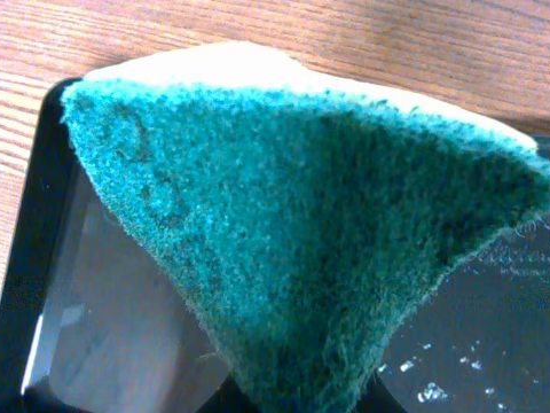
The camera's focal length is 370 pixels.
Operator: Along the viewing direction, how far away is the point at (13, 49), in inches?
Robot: I'd estimate 12.5 in.
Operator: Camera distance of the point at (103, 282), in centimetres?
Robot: It's about 30.3 cm away.
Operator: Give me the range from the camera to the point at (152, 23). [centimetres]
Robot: 29.8 cm.
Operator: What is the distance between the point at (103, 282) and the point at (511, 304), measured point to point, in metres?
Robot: ~0.307 m
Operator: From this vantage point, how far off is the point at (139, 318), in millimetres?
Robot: Approximately 298 mm.
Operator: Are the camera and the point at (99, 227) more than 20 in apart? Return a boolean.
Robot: False
